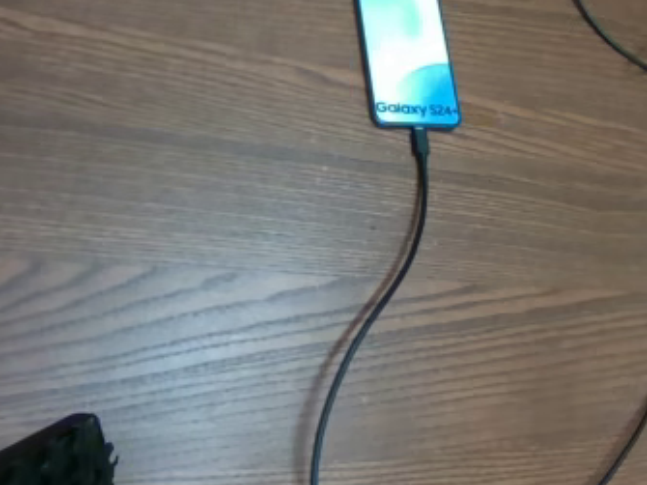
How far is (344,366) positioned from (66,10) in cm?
29.4

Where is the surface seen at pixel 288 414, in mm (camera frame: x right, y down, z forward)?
(-20, 107, 401)

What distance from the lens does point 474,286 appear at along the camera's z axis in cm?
46.4

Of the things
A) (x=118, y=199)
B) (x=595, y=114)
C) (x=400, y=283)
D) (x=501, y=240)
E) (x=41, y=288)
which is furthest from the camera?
(x=595, y=114)

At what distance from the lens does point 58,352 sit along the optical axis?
1.233 feet

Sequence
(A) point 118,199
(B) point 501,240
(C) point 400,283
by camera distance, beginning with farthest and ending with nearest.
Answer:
1. (B) point 501,240
2. (C) point 400,283
3. (A) point 118,199

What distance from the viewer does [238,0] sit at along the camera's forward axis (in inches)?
18.55

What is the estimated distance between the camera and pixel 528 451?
17.34 inches

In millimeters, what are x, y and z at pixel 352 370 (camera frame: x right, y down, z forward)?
(20, 84, 421)

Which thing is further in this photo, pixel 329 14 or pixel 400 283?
pixel 329 14

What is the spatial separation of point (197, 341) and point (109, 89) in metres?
0.17

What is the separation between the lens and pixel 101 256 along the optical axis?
396 millimetres

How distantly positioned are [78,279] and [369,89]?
0.24 meters

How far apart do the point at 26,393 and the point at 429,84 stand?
344mm

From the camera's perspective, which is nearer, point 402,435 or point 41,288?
point 41,288

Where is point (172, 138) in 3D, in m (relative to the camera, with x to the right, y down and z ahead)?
(-0.097, -0.069, 0.428)

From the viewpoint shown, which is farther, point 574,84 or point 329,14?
point 574,84

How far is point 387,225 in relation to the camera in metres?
0.46

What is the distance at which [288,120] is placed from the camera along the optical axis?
45.6 centimetres

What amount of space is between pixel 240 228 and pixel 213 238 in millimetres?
19

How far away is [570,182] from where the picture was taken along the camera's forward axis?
0.52m

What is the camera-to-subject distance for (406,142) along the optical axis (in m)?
0.48

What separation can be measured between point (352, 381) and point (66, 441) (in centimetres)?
33.6
